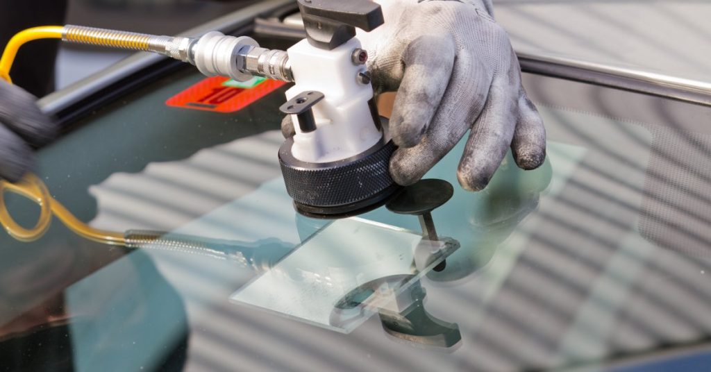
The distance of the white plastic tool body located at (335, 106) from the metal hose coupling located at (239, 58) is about 8 cm.
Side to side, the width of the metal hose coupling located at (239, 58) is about 3 cm.
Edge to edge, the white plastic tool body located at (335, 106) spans 5 cm.
